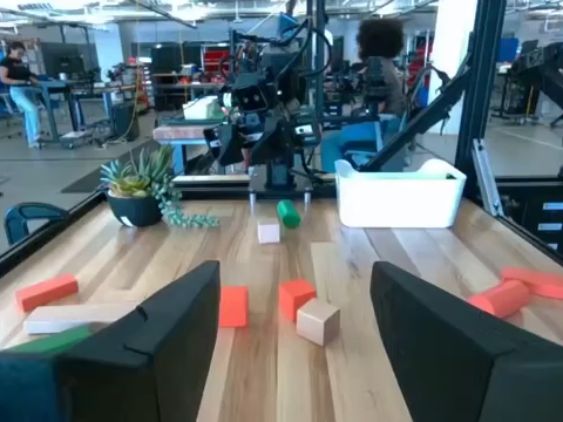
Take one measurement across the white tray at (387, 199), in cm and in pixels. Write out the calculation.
Actual size ≈ 18.9 cm
Edge pixels: (337, 195), (461, 192)
Size in the image = √((461 - 337)² + (195 - 192)²) = 124 px
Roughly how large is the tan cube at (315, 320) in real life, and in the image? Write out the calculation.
Actual size ≈ 4.2 cm
Edge pixels: (298, 313), (338, 330)
Size in the image = √((338 - 298)² + (330 - 313)²) = 43 px
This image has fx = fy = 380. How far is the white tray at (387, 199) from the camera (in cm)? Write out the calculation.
Distance = focal length × actual size / size in the image = 380 × 18.9 / 124 = 57.9 cm
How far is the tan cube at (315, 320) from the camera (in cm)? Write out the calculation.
Distance = focal length × actual size / size in the image = 380 × 4.2 / 43 = 37.1 cm
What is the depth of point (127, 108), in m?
4.48
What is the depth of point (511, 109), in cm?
427.5
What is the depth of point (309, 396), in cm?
30.5
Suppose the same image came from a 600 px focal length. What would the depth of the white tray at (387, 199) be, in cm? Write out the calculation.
Distance = focal length × actual size / size in the image = 600 × 18.9 / 124 = 91.5 cm
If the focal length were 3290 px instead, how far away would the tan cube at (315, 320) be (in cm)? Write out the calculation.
Distance = focal length × actual size / size in the image = 3290 × 4.2 / 43 = 321.3 cm
